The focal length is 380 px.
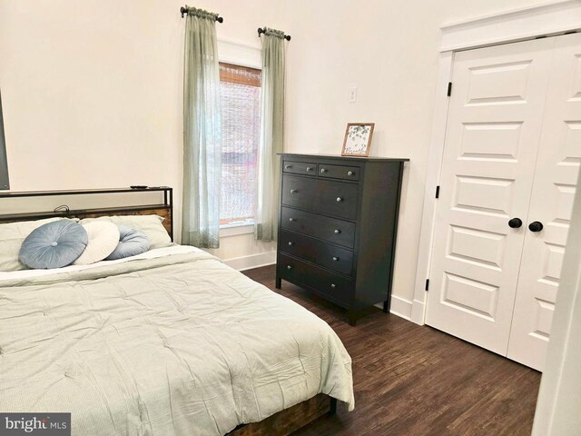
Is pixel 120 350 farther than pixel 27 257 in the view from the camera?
No

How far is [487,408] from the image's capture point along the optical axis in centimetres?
208

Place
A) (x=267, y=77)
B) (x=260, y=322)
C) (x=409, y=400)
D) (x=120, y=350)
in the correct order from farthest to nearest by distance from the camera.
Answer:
(x=267, y=77), (x=409, y=400), (x=260, y=322), (x=120, y=350)

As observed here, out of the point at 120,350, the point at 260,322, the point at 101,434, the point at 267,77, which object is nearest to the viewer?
the point at 101,434

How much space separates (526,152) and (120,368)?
8.25ft

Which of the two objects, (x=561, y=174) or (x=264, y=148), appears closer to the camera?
(x=561, y=174)

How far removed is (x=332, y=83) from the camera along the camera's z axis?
3.64 metres

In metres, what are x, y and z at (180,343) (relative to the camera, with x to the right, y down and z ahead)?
(-0.45, 0.51, 1.54)

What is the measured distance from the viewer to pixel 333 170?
2.99 meters

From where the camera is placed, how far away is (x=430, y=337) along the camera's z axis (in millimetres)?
2854

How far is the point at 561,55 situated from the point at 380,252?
1723 mm

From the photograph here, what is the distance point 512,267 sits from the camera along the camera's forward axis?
2.51 meters

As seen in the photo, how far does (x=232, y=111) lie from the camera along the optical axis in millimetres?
3846

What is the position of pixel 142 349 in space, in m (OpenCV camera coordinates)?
(-0.58, 0.51, 1.49)

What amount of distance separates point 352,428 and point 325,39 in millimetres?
3299

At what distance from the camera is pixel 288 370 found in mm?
1645

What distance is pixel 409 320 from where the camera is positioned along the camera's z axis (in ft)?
10.2

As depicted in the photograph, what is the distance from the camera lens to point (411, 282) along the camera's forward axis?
10.2 feet

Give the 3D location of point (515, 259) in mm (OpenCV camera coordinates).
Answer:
(1474, 271, 2490)

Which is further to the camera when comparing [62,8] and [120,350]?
[62,8]

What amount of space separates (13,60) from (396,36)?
9.30 ft

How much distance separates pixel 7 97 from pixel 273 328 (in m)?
2.52

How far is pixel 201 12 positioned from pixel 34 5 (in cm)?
127
